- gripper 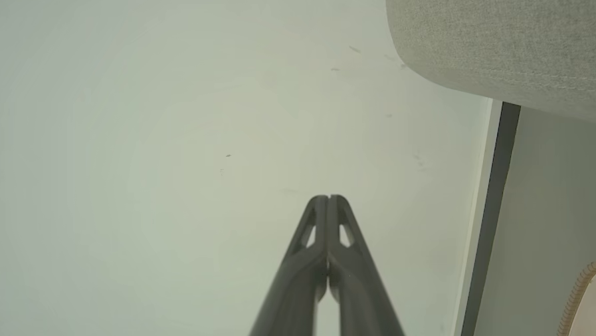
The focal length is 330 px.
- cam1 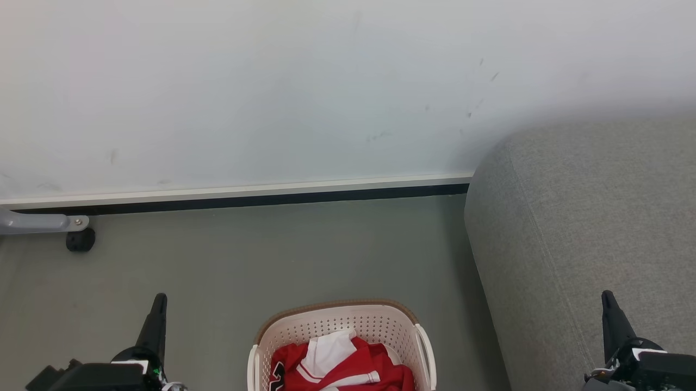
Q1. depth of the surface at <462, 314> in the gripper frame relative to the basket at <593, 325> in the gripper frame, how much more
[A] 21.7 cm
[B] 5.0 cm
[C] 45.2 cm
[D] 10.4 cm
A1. C

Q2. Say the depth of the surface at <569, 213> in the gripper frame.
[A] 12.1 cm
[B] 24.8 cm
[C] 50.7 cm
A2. C

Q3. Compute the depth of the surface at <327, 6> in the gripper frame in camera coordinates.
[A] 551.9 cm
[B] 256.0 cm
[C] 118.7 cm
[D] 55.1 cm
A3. D

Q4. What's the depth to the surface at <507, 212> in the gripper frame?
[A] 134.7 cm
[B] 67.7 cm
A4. B

